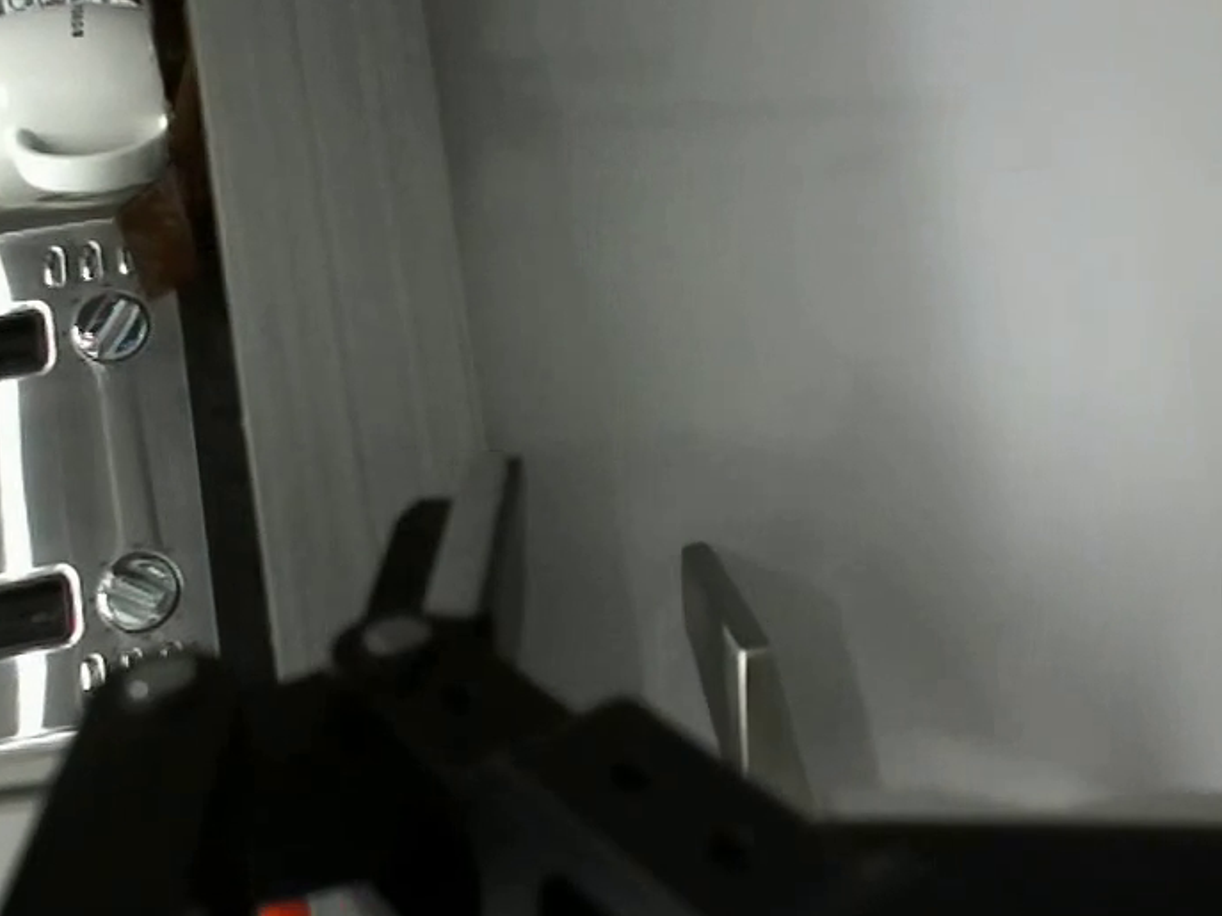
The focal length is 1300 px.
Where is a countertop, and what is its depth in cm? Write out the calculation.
Position in the image: (331, 157)
Edge pixels: (212, 194), (443, 163)
Span in the image = √((443 − 212)² + (194 − 163)²) = 233 px
Real span ≈ 3.8 cm
Depth = focal length × real span ÷ span in the image = 1300 × 3.8 ÷ 233 = 21.2 cm
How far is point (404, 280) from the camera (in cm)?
21.7
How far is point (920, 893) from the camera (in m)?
0.078
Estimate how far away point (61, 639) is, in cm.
54.0
